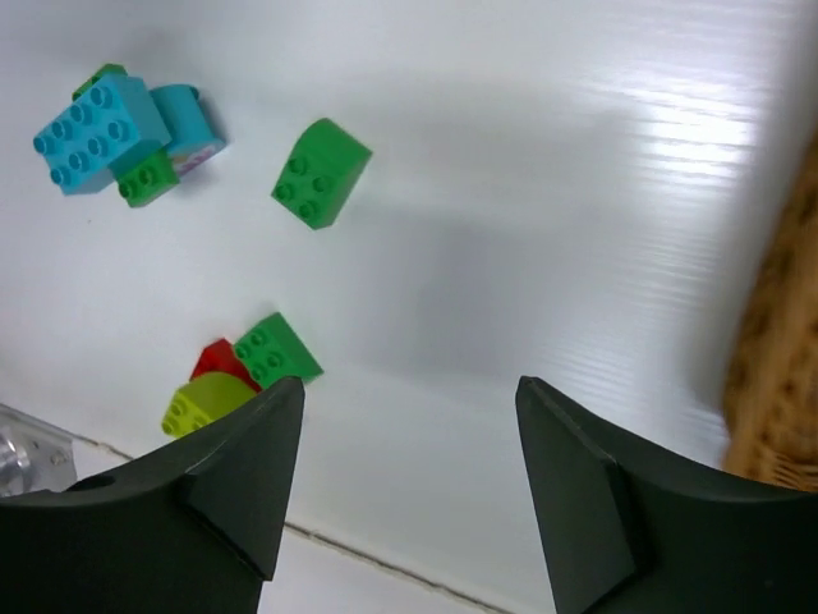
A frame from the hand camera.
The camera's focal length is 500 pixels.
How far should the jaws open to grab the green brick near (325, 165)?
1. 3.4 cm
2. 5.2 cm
1
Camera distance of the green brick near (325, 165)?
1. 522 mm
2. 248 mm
2
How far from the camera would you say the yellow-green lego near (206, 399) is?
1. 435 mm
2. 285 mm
2
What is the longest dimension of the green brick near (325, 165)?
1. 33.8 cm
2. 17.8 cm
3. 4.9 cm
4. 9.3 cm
3
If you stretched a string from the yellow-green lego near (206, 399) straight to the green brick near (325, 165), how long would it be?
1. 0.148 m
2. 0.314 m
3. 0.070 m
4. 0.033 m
1
